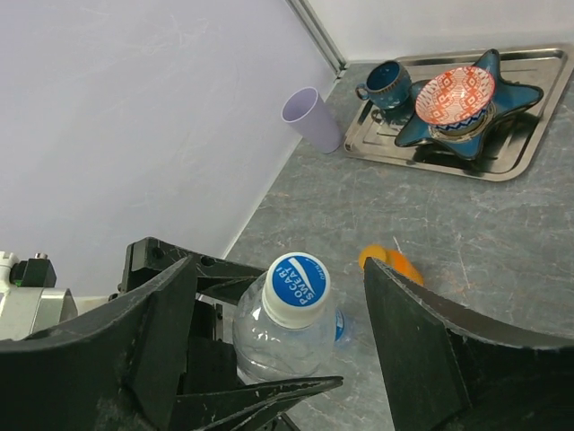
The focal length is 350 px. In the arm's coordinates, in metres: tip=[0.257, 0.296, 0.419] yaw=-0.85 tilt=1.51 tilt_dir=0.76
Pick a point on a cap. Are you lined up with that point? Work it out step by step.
Cap: at (298, 282)
Spot straight below the gripper: (305, 281)
Gap right in the image ≈ -0.003 m
Gap up in the image ≈ 0.000 m
Image right, in the arm's axes = (cos(yaw), sin(yaw)) = (cos(-0.85), sin(-0.85)) = (0.660, -0.751)
Image up, in the arm's axes = (-sin(yaw), cos(yaw)) = (0.751, 0.660)
Move = gap right * image right + gap up * image up = -0.003 * (0.660, -0.751) + 0.000 * (0.751, 0.660) = (-0.002, 0.002) m
New position = tip + move = (0.257, 0.296) + (-0.002, 0.002) = (0.255, 0.298) m
Length of the move = sqrt((-0.002)^2 + 0.002^2) = 0.003 m
Lined up (within 0.02 m)? 0.003 < 0.02, so yes
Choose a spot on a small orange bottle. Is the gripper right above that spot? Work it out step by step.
Small orange bottle: at (391, 256)
Spot straight below the gripper: (305, 281)
Gap right in the image ≈ -0.040 m, ignoring height (the point only appears right of the landing spot because of the viewpoint)
Gap up in the image ≈ 0.156 m
Image right, in the arm's axes = (cos(yaw), sin(yaw)) = (cos(-0.85), sin(-0.85)) = (0.660, -0.751)
Image up, in the arm's axes = (-sin(yaw), cos(yaw)) = (0.751, 0.660)
Move = gap right * image right + gap up * image up = -0.040 * (0.660, -0.751) + 0.156 * (0.751, 0.660) = (0.091, 0.133) m
New position = tip + move = (0.257, 0.296) + (0.091, 0.133) = (0.348, 0.429) m
Length of the move = sqrt(0.091^2 + 0.133^2) = 0.161 m
Lined up (within 0.02 m)? 0.161 >= 0.02, so no
